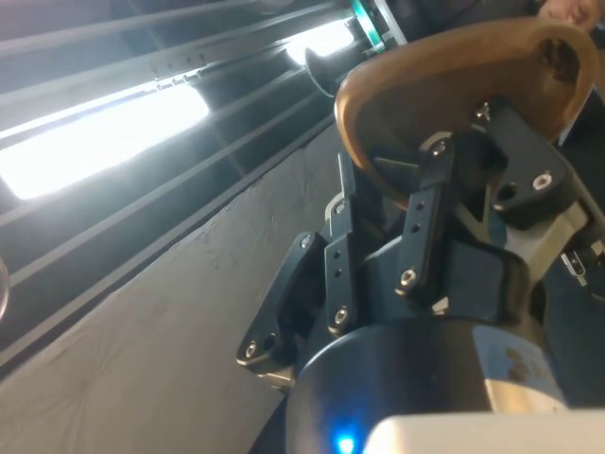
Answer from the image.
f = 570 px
| dist the surface at (348, 36) to the surface at (207, 239) | 242 centimeters |
| the surface at (43, 31) distance from lens | 212 centimeters |
| the surface at (181, 200) camera depth | 236 centimeters |
